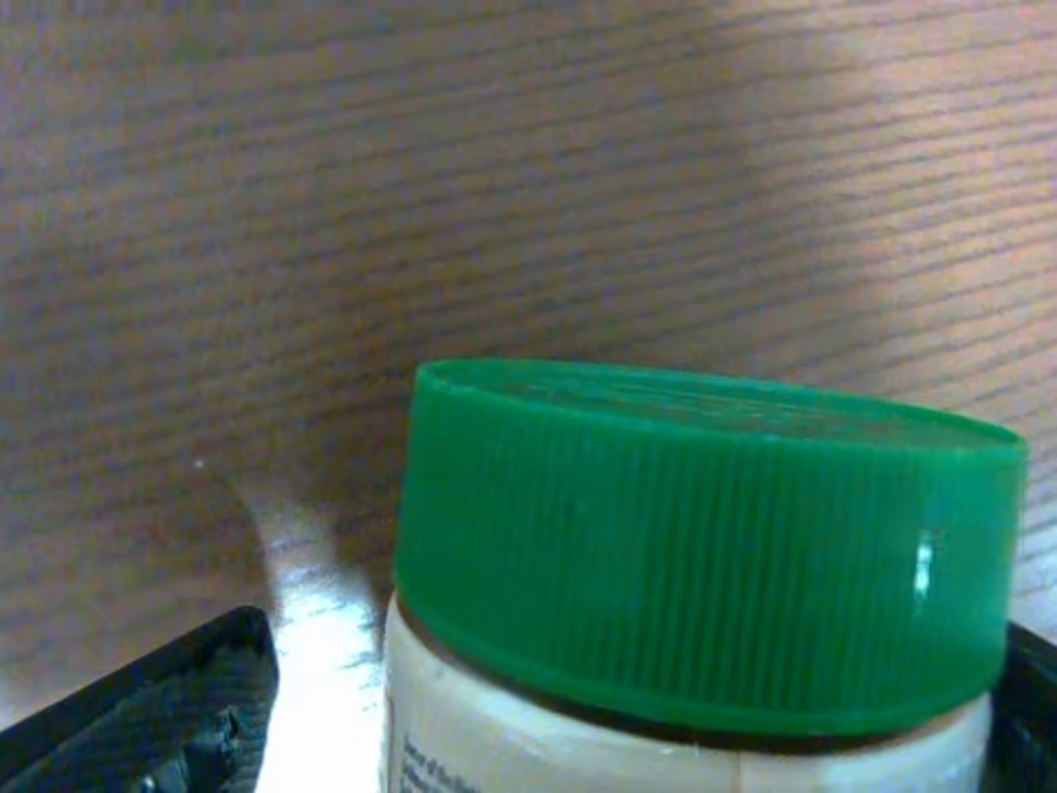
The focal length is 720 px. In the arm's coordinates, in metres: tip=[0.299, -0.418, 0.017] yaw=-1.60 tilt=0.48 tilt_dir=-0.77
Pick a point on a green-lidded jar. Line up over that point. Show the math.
Green-lidded jar: at (699, 549)
Spot straight below the gripper: (551, 590)
Offset right in the image: about -0.004 m
Offset up in the image: about 0.025 m
Image right, in the arm's axes = (cos(yaw), sin(yaw)) = (cos(-1.60), sin(-1.60)) = (-0.029, -1.000)
Image up, in the arm's axes = (-sin(yaw), cos(yaw)) = (1.000, -0.029)
Move = offset right * image right + offset up * image up = -0.004 * (-0.029, -1.000) + 0.025 * (1.000, -0.029) = (0.025, 0.003) m
Goal = tip + move = (0.299, -0.418) + (0.025, 0.003) = (0.324, -0.415) m
Length of the move = sqrt(0.025^2 + 0.003^2) = 0.025 m
Already lined up (within 0.02 m)? 0.025 >= 0.02, so no
